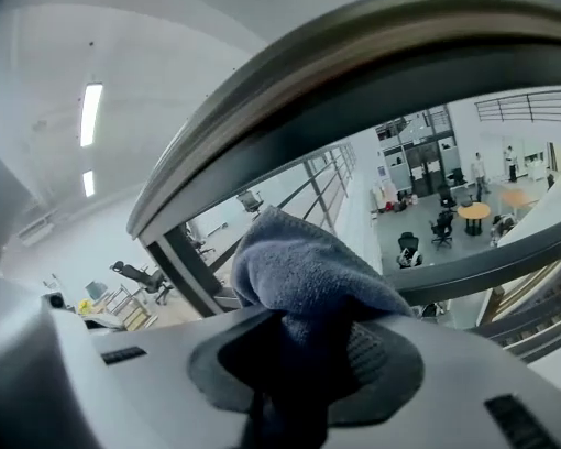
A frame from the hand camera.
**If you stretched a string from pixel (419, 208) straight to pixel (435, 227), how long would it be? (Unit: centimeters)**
314 centimeters

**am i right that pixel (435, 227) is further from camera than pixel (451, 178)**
Nope

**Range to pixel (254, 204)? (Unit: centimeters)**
529 centimeters

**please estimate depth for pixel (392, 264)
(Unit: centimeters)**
450 centimeters

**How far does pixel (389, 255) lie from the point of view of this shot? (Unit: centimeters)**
487 centimeters

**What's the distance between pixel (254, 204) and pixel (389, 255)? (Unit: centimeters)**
486 centimeters

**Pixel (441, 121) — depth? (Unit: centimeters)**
486 centimeters

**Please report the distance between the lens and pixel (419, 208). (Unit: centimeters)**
616 centimeters

